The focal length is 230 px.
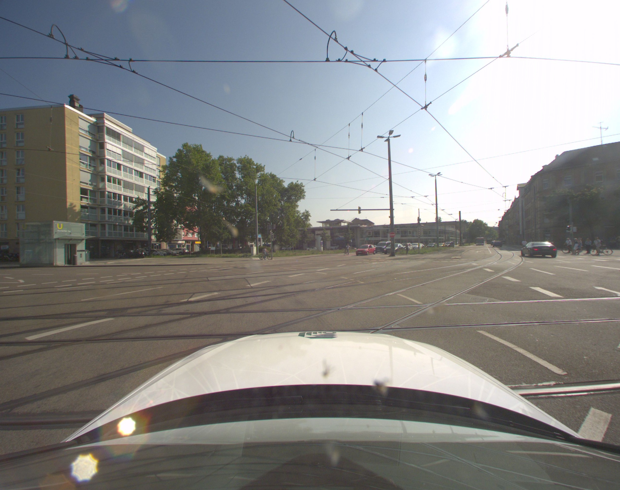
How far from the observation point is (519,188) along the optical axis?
72796 mm

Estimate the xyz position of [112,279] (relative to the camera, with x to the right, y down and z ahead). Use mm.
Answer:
(-10269, 1776, 11798)

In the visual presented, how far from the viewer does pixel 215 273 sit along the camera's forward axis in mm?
13293

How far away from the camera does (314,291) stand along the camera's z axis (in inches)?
294

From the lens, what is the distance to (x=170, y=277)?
1188 centimetres

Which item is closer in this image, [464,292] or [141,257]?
[464,292]

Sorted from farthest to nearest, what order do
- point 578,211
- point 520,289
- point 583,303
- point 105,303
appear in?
point 578,211 → point 520,289 → point 105,303 → point 583,303

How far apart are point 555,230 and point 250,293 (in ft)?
211

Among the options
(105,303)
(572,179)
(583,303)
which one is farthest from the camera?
(572,179)

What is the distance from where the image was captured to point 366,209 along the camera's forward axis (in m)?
28.2

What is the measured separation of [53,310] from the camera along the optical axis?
231 inches

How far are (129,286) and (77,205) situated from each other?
39966mm

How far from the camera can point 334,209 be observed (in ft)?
101

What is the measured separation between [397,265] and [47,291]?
56.0 feet

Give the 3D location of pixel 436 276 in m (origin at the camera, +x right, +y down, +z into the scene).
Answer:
(5.43, 1.43, 10.30)

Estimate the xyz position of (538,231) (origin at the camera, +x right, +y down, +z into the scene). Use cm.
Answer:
(4989, -280, 5173)

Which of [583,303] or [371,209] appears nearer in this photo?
[583,303]

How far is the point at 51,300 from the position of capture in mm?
7046

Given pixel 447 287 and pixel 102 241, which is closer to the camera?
pixel 447 287

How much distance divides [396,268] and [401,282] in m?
5.23

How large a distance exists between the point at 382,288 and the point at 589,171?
63855 millimetres

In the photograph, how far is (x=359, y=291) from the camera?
7335 mm

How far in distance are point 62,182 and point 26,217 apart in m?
7.76
